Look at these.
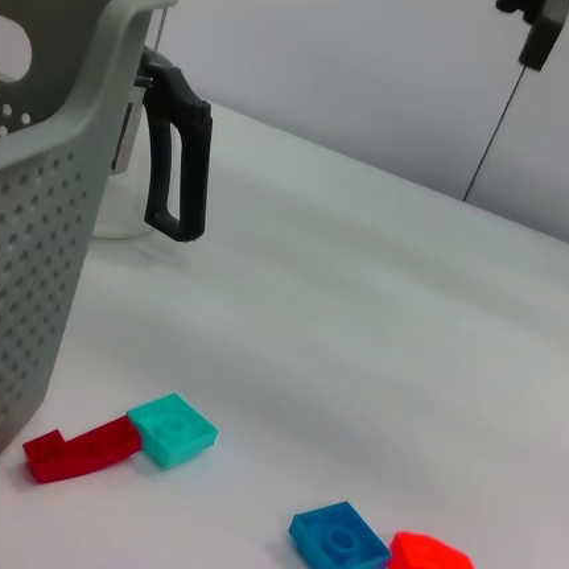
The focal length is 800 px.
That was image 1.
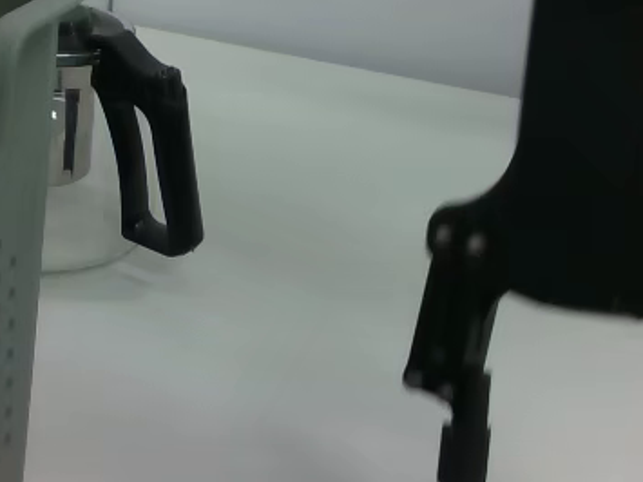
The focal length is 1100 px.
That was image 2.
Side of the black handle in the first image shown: left.
